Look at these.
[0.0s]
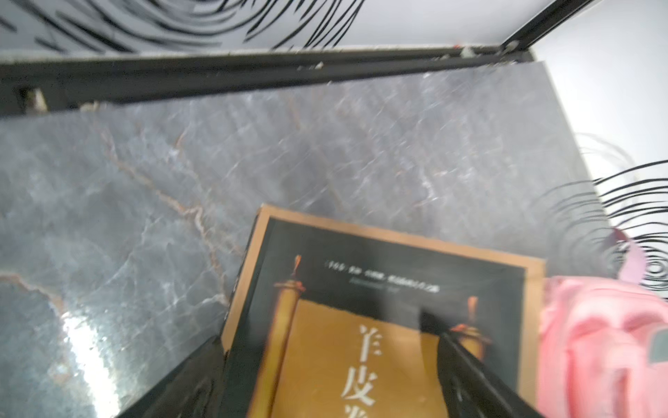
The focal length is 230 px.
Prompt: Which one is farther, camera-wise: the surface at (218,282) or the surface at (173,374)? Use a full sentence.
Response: As for the surface at (218,282) and the surface at (173,374), the farther away is the surface at (218,282).

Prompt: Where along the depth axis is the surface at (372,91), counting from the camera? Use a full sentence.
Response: Looking through the camera, the surface at (372,91) is about 0.213 m away.

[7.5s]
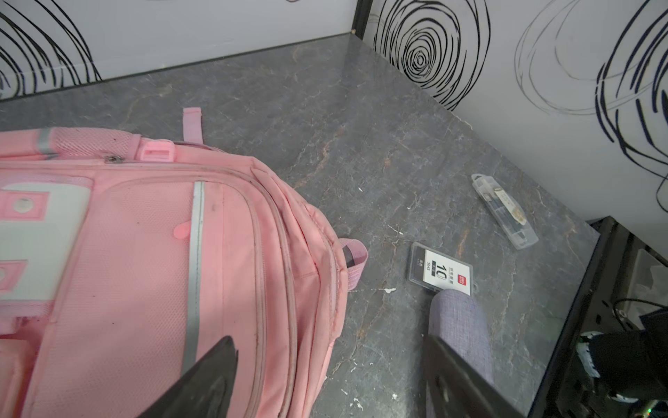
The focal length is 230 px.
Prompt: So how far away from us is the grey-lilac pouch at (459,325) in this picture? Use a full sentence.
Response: The z-distance from the camera to the grey-lilac pouch at (459,325) is 0.256 m.

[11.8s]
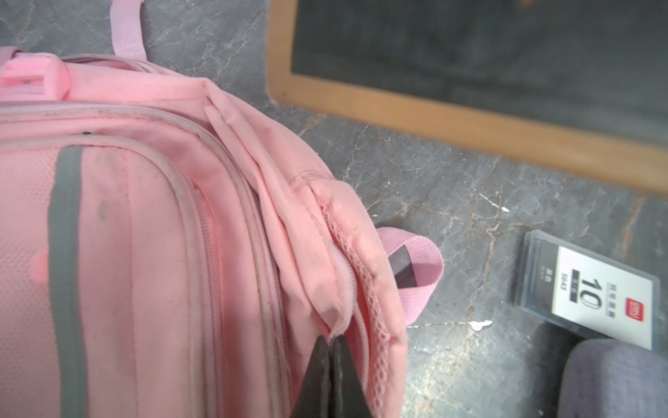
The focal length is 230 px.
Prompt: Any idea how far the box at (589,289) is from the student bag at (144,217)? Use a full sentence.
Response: The 3D distance between the box at (589,289) and the student bag at (144,217) comes to 0.273 m.

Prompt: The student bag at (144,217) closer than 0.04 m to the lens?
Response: no

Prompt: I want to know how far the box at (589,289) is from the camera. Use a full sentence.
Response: In camera coordinates, the box at (589,289) has a depth of 0.161 m.

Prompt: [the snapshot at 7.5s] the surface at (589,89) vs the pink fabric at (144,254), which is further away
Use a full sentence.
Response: Comparing the surface at (589,89) with the pink fabric at (144,254), the object at greater depth is the surface at (589,89).

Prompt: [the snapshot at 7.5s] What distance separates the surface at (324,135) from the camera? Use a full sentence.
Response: The distance between the lens and the surface at (324,135) is 0.418 m.

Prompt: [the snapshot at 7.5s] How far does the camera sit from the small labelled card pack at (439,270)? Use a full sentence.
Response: The range from the camera to the small labelled card pack at (439,270) is 0.315 m.

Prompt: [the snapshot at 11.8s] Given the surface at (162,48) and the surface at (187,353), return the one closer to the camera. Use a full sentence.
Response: Comparing how far the surface at (162,48) and the surface at (187,353) are from the camera, the nearer is the surface at (187,353).

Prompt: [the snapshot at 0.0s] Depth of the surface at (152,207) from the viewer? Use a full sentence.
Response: Seen from the camera, the surface at (152,207) lies at a depth of 0.125 m.

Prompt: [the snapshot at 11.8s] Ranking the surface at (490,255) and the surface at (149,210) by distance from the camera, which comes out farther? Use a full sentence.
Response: Of the surface at (490,255) and the surface at (149,210), the more remote from the camera is the surface at (490,255).

